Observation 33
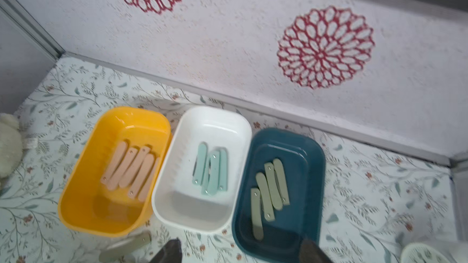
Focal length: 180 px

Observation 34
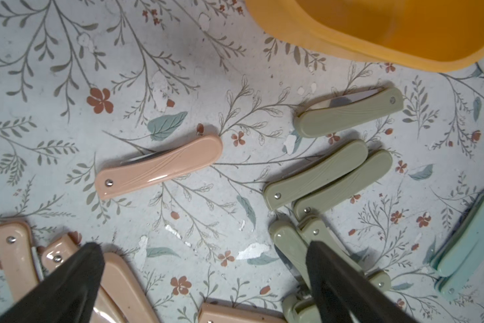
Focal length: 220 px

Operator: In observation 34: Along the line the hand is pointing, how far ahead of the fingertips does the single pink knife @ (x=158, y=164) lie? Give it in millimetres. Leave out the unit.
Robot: 78
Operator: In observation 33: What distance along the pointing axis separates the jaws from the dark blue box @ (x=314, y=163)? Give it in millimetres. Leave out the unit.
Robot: 299
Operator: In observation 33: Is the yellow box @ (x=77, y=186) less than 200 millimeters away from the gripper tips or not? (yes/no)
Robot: no
